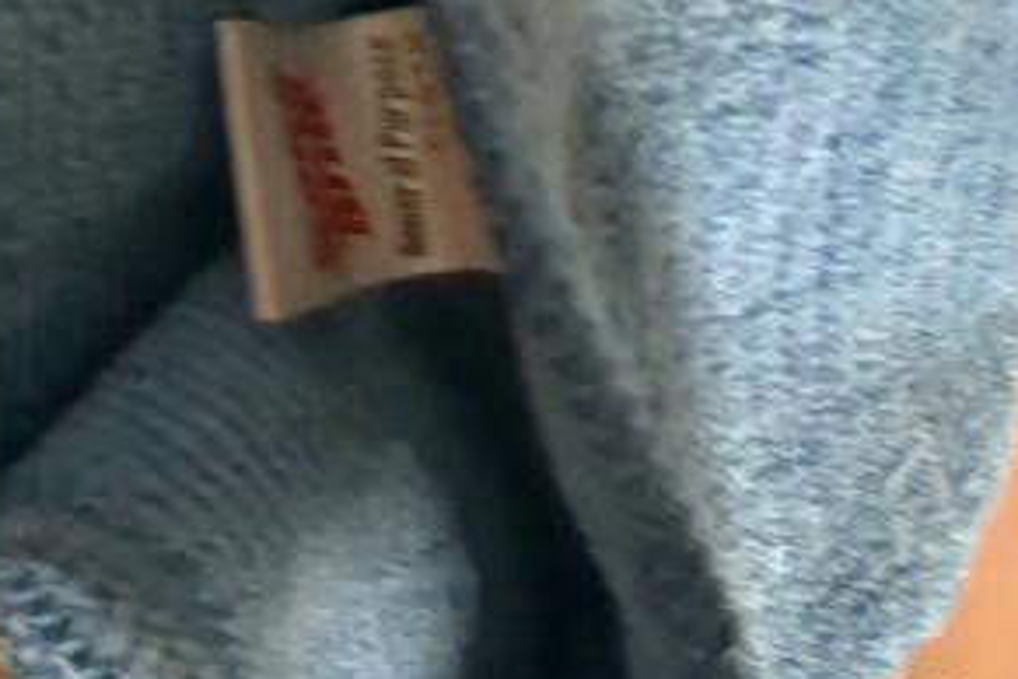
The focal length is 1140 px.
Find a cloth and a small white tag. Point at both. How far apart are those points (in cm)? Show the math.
Cloth: pixel (467, 565), depth ~ 9.6 cm
Small white tag: pixel (358, 208), depth ~ 8.2 cm
Offset in the image plane ~ 3.0 cm
Depth offset = 9.6 - 8.2 = 1.4 cm
Distance = sqrt(offset in the image plane**2 + depth offset**2) = sqrt(3.0**2 + 1.4**2) = 3.3 cm
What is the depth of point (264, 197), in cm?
7.9
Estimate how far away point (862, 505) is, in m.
0.134
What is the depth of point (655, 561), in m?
0.076
